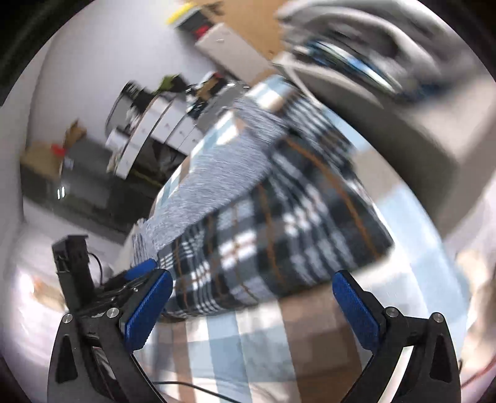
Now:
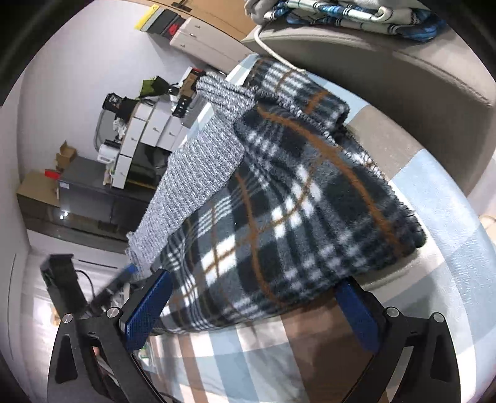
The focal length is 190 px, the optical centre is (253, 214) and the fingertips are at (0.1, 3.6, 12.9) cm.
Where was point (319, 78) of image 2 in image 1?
[333, 115]
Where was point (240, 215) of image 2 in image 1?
[259, 216]
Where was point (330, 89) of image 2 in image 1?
[342, 129]
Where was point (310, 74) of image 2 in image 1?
[328, 111]
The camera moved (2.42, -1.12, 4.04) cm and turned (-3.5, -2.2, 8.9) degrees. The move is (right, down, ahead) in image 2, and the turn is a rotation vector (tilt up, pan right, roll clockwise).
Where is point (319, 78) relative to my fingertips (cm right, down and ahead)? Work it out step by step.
In image 1: (333, 115)
Lens distortion: too large to triangulate
Depth ≈ 15.2 cm
Right of the camera ≈ 6.9 cm
Down from the camera ≈ -14.2 cm
Offset = (right, down, depth) - fingertips = (6.9, -14.2, 15.2) - (0.1, 3.6, 12.9) = (6.8, -17.8, 2.3) cm
Would the fingertips close on that exact spot? no
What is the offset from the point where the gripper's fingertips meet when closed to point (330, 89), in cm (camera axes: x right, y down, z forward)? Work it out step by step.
In image 1: (342, 129)
Lens distortion: too large to triangulate
Depth ≈ 13.8 cm
Right of the camera ≈ 7.2 cm
Down from the camera ≈ -11.7 cm
Offset = (right, down, depth) - fingertips = (7.2, -11.7, 13.8) - (0.1, 3.6, 12.9) = (7.1, -15.3, 0.9) cm
Would the fingertips close on that exact spot? no
